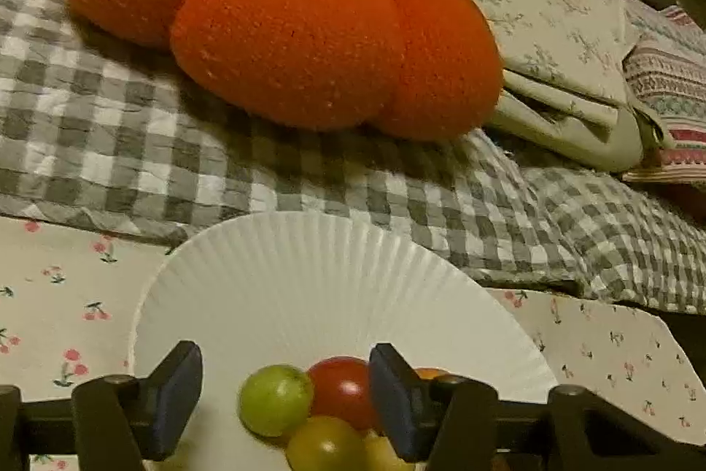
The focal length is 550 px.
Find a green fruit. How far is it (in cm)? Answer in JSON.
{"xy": [275, 399], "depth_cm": 20.0}
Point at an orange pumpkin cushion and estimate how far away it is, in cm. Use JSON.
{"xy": [311, 30], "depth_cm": 26.5}
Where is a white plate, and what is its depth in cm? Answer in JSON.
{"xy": [299, 290], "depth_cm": 26.5}
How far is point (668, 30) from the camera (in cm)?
59.0
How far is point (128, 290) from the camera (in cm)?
24.7
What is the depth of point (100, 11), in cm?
27.5
